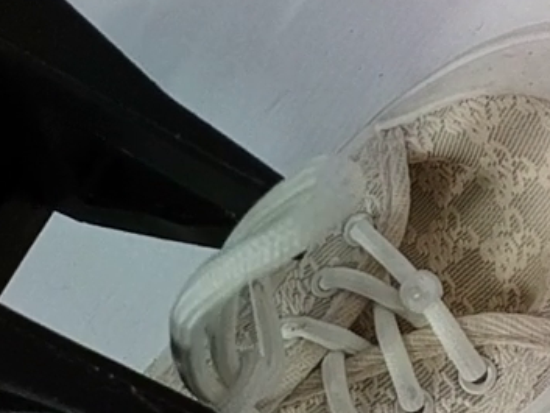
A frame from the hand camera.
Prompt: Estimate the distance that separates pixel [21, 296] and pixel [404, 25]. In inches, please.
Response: around 11.4 in

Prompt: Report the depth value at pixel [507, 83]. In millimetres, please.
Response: around 115 mm

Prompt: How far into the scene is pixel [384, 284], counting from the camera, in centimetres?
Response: around 12.2 cm

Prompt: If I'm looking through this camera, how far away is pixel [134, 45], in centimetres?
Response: around 29.4 cm

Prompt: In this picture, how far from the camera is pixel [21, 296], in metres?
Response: around 0.331 m

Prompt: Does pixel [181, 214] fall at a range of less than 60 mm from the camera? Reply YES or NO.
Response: NO

